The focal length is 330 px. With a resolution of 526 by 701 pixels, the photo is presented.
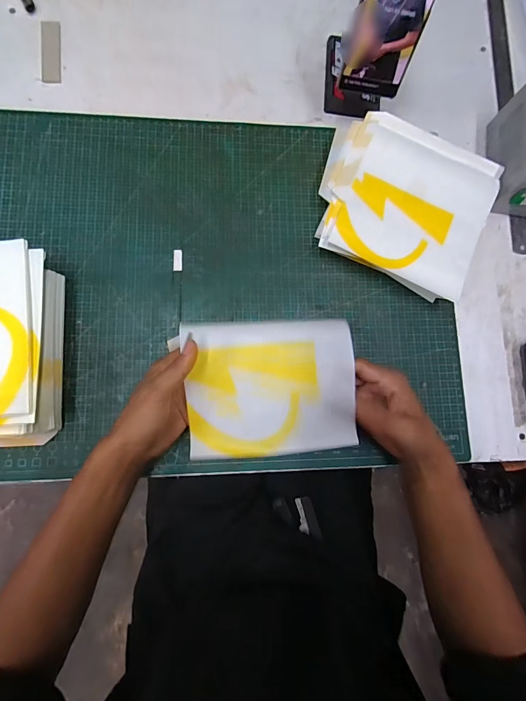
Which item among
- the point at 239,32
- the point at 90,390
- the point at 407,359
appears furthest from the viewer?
the point at 239,32

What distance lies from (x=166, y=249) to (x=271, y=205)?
0.495 feet

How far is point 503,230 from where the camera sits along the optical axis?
48.0 centimetres

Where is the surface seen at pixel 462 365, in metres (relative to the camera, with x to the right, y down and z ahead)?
(0.262, 0.019, 0.434)

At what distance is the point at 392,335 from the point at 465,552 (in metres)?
0.247

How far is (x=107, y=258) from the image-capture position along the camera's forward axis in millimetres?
410

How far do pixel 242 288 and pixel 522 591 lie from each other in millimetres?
1471

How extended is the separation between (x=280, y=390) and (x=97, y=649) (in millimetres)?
1253

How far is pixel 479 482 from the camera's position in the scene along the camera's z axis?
45.91 inches

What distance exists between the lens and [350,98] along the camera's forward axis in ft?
1.541

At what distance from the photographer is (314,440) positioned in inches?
13.50

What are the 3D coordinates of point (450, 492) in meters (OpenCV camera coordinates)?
(0.191, 0.145, 0.337)

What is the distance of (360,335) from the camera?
0.424 meters

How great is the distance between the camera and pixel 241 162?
445 millimetres

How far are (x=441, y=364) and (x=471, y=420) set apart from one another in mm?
79

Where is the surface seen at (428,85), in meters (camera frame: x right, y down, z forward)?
(0.249, -0.399, 0.499)

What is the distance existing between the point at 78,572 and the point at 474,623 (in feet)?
1.322

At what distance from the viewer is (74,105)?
43.7 cm

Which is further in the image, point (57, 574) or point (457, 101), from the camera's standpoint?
point (457, 101)

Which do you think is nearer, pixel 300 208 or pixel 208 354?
pixel 208 354

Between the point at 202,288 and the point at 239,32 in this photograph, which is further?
the point at 239,32

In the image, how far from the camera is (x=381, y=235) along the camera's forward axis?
1.388 ft

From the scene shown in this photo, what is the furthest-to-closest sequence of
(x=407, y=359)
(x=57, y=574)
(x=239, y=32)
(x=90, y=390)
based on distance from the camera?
(x=239, y=32), (x=407, y=359), (x=90, y=390), (x=57, y=574)
